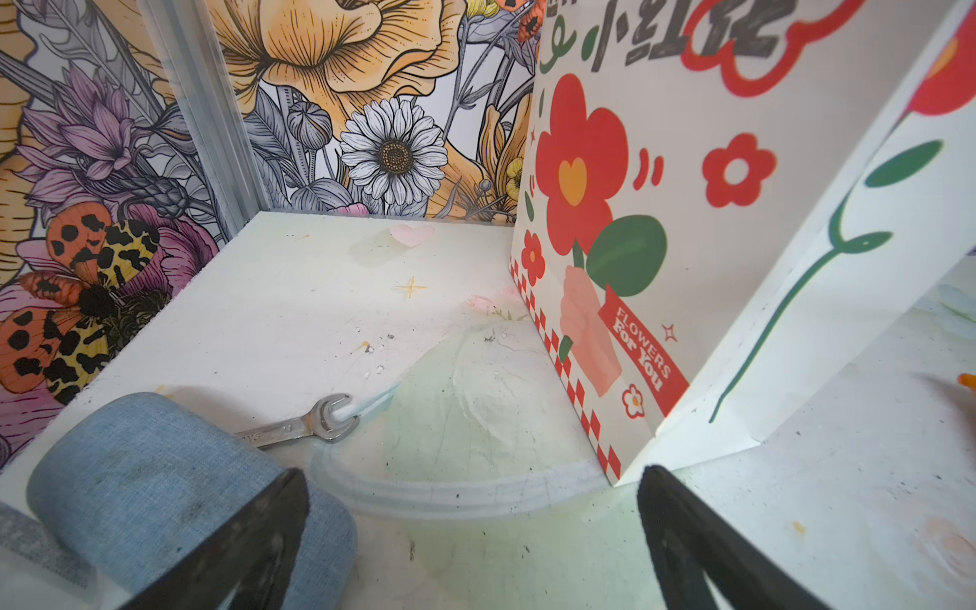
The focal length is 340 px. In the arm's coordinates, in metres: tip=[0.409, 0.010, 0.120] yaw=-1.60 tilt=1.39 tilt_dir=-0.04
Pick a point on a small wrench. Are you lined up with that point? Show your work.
Small wrench: pixel (316, 424)
Going straight down, the gripper lands at: (459, 608)
Error right in the picture ~ -0.091 m
Error up in the picture ~ 0.082 m
Picture right, in the arm's axes = (cos(yaw), sin(yaw)) = (cos(-1.60), sin(-1.60)) = (-0.029, -1.000)
Picture up, in the arm's axes = (-sin(yaw), cos(yaw)) = (1.000, -0.029)
Move = error right * picture right + error up * picture up = -0.091 * (-0.029, -1.000) + 0.082 * (1.000, -0.029) = (0.085, 0.089) m
Target = tip + move = (0.409, 0.010) + (0.085, 0.089) = (0.494, 0.099) m
Distance to move = sqrt(0.085**2 + 0.089**2) = 0.123 m
Lined up (within 0.02 m)? 0.123 >= 0.02, so no
